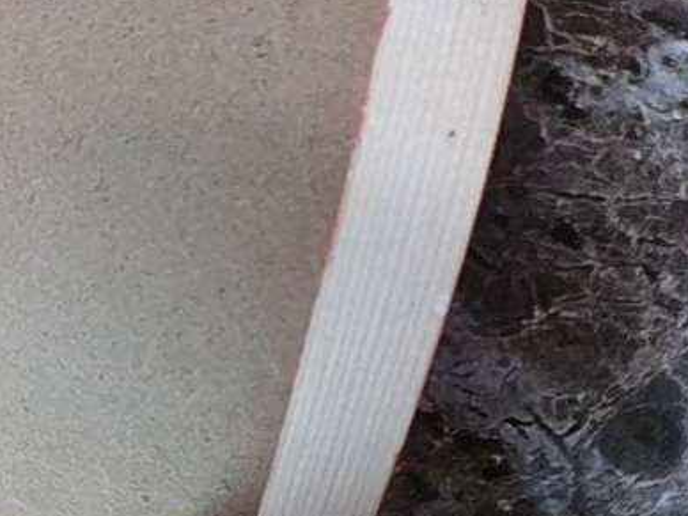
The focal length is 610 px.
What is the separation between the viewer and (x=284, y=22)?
0.09 metres

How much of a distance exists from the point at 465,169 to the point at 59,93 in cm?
6.8

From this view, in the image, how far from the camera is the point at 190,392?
0.318 feet

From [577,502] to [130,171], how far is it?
3.60 inches

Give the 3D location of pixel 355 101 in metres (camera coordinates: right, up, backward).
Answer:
(0.002, 0.023, -0.086)

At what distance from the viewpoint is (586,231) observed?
8.5 cm

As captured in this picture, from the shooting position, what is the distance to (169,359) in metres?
0.10

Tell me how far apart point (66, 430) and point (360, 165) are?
74mm

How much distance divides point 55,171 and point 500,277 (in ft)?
0.25

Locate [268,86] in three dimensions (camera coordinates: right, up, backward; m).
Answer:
(-0.011, 0.026, -0.088)

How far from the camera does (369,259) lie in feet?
0.25

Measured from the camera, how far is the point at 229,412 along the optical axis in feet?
0.32

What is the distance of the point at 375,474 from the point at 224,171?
0.05 m

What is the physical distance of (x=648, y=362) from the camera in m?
0.09

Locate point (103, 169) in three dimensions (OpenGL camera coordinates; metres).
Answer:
(-0.039, 0.015, -0.094)

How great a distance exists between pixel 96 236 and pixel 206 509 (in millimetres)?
52

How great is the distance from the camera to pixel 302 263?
0.298 feet

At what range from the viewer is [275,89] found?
8.8 cm
